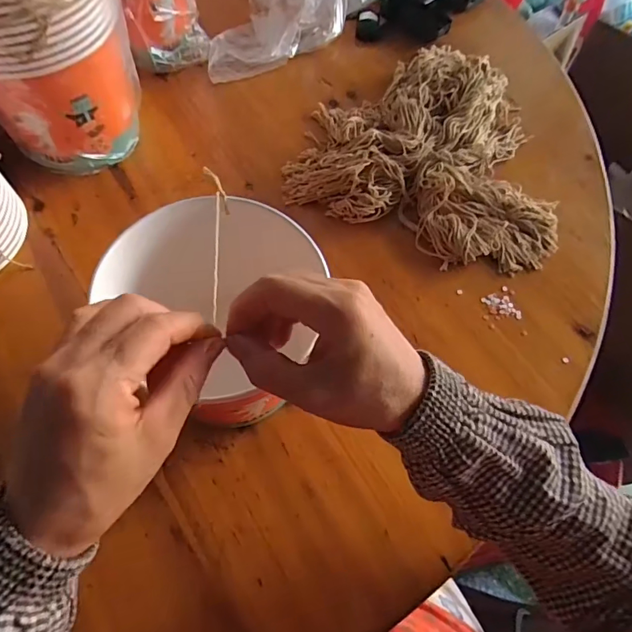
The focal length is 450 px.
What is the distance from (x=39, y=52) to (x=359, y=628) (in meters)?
0.541

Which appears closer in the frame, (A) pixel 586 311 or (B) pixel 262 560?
(B) pixel 262 560

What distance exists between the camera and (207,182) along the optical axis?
1.748 feet

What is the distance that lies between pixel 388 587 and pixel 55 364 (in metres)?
0.296

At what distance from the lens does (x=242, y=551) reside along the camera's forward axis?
0.357 metres

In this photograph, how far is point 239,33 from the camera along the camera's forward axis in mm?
651

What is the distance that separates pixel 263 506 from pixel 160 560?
88 mm

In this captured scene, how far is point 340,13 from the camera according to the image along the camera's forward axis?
2.113 feet

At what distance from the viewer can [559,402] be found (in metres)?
0.425

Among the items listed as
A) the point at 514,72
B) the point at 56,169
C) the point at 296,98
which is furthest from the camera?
the point at 514,72

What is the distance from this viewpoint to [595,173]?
22.46 inches

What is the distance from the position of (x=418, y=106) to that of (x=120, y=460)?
1.657 feet

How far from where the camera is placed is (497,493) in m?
0.254

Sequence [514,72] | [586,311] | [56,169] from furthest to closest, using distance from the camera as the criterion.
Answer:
[514,72]
[56,169]
[586,311]

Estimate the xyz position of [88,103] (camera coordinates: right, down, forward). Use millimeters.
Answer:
(-236, -220, 463)

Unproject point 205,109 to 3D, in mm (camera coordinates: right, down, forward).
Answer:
(-146, -274, 593)

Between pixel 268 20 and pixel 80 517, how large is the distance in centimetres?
71.5

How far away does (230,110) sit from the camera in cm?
59.4

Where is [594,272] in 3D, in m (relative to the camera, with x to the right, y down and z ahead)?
(0.308, -0.048, 0.496)

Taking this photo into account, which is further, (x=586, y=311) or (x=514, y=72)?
(x=514, y=72)

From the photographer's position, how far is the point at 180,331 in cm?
21.2

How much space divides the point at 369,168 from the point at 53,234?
35.6 centimetres

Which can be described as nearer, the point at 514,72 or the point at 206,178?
the point at 206,178
